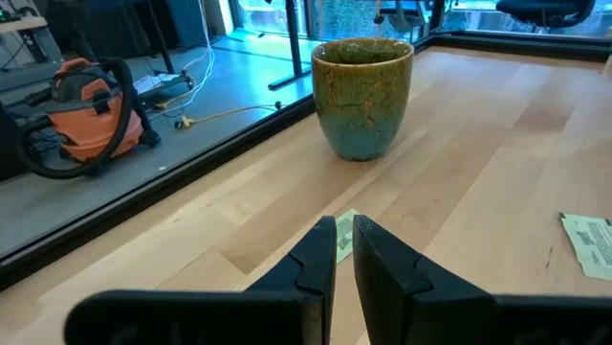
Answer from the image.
At what distance from the camera does point column 426, row 95 appear?

approximately 48.6 cm

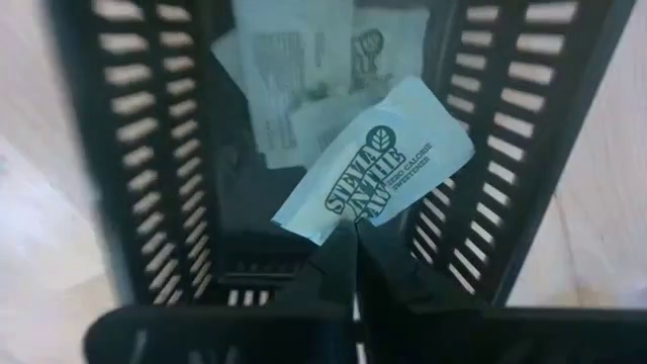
At what distance from the camera does point column 451, row 30 appear?

approximately 11.2 cm

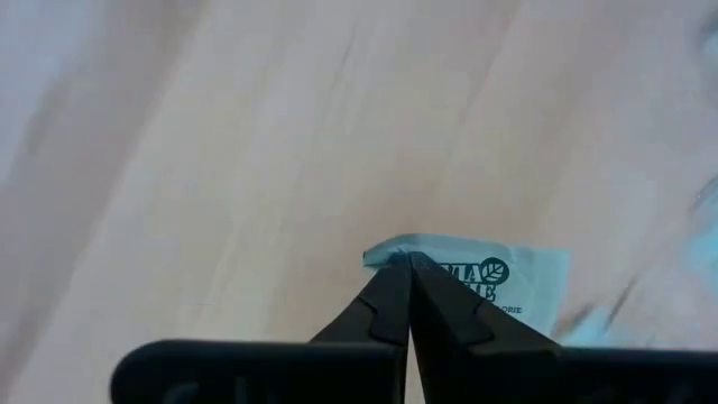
At what distance from the camera does point column 58, row 369 appear?

approximately 17.2 cm

